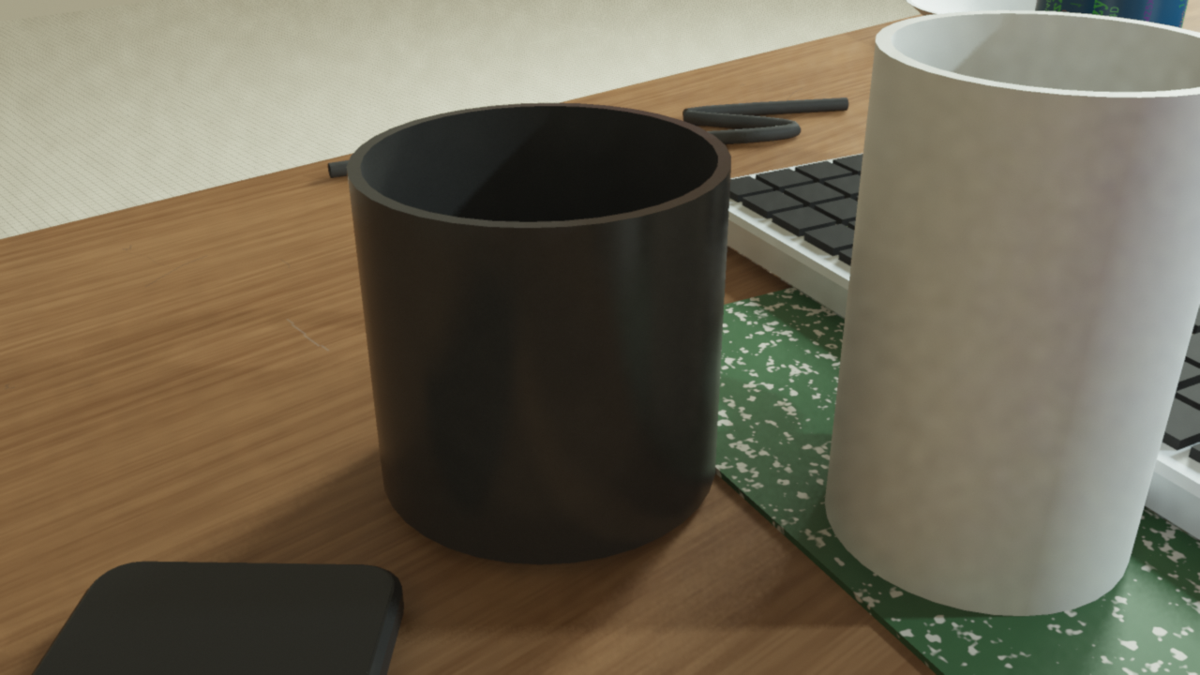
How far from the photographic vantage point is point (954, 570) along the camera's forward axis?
0.237 meters

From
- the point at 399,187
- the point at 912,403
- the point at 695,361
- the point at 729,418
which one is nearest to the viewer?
the point at 912,403

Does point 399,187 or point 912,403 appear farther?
point 399,187

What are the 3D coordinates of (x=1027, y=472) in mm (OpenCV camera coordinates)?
(85, 27, 222)

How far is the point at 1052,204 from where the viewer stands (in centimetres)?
19.6

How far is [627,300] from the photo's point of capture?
22.8 centimetres

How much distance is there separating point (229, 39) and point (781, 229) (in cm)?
378.1

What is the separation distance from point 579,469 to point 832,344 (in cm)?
13.3

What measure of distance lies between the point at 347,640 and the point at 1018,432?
0.458ft

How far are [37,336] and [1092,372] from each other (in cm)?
31.3

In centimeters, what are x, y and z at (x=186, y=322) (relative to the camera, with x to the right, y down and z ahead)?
(-13.7, -0.5, 36.8)

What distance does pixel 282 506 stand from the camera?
0.910 ft

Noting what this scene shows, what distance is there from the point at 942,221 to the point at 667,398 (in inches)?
2.81

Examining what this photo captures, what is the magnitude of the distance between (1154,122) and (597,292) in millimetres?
105

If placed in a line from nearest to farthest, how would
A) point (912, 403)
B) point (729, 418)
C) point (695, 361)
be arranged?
point (912, 403) < point (695, 361) < point (729, 418)

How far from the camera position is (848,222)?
392 millimetres

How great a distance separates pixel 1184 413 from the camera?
279 millimetres

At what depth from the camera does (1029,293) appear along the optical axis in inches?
8.06

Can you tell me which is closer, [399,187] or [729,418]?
[399,187]

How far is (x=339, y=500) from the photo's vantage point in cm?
28.0

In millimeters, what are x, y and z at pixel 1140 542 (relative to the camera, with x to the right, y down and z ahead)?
(127, 48, 260)

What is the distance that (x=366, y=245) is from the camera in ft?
0.786
